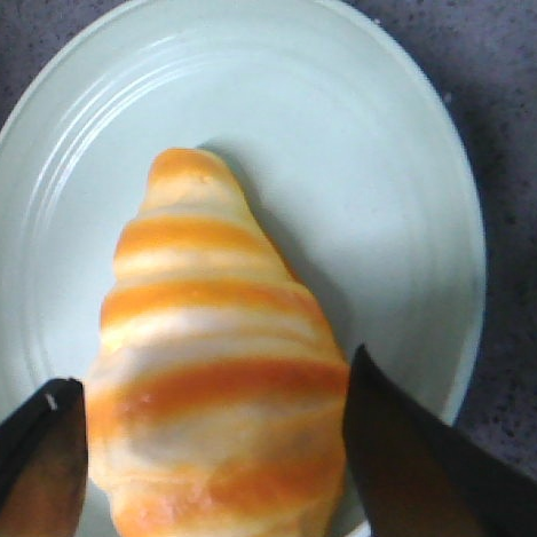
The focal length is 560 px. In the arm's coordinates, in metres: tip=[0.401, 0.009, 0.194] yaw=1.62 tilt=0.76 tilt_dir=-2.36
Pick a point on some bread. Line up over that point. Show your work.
Bread: at (218, 380)
Going straight down, the gripper lands at: (244, 411)
Error right in the image ≈ -0.007 m
Error up in the image ≈ 0.006 m
Image right, in the arm's axes = (cos(yaw), sin(yaw)) = (cos(1.62), sin(1.62)) = (-0.049, 0.999)
Image up, in the arm's axes = (-sin(yaw), cos(yaw)) = (-0.999, -0.049)
Move = error right * image right + error up * image up = -0.007 * (-0.049, 0.999) + 0.006 * (-0.999, -0.049) = (-0.006, -0.007) m
Goal = tip + move = (0.401, 0.009) + (-0.006, -0.007) = (0.395, 0.002) m
Length of the move = sqrt((-0.006)^2 + (-0.007)^2) = 0.009 m
Already lined up (within 0.02 m)? 0.009 < 0.02, so yes
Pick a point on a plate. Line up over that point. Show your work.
Plate: at (337, 136)
Going straight down, the gripper lands at: (244, 411)
Error right in the image ≈ 0.008 m
Error up in the image ≈ 0.081 m
Image right, in the arm's axes = (cos(yaw), sin(yaw)) = (cos(1.62), sin(1.62)) = (-0.049, 0.999)
Image up, in the arm's axes = (-sin(yaw), cos(yaw)) = (-0.999, -0.049)
Move = error right * image right + error up * image up = 0.008 * (-0.049, 0.999) + 0.081 * (-0.999, -0.049) = (-0.081, 0.004) m
Goal = tip + move = (0.401, 0.009) + (-0.081, 0.004) = (0.320, 0.013) m
Length of the move = sqrt((-0.081)^2 + 0.004^2) = 0.081 m
Already lined up (within 0.02 m)? 0.081 >= 0.02, so no
